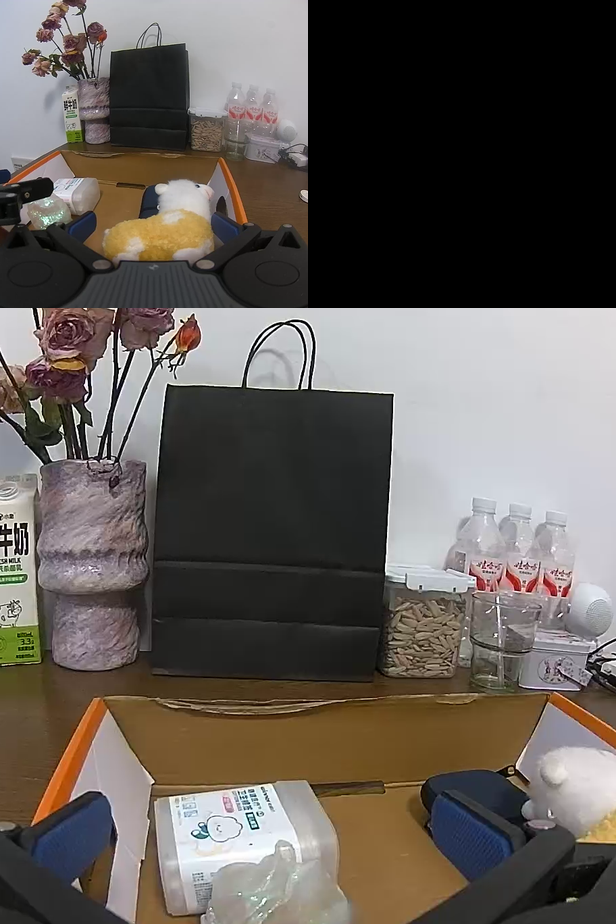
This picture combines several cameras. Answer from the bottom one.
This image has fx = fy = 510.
> Looking at the black paper bag @ 272,536, how wide is it (millimetres)? Number only.
252
> What's the distance to the black paper bag @ 272,536 from the camera position (millimetres)? Number only.
526
